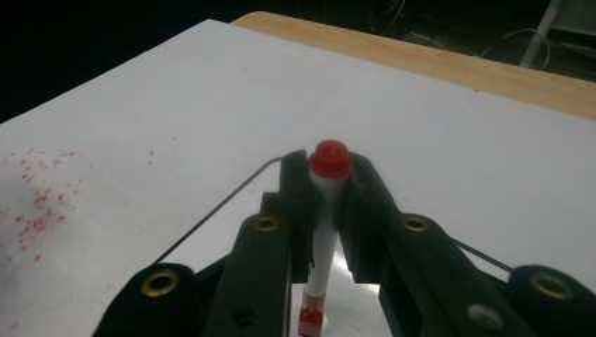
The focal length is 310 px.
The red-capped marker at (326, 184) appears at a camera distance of 8.7 cm.
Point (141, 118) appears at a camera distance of 31.1 cm.
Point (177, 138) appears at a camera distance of 28.4 cm.
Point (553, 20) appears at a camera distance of 117.9 cm.
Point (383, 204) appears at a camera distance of 7.5 cm.
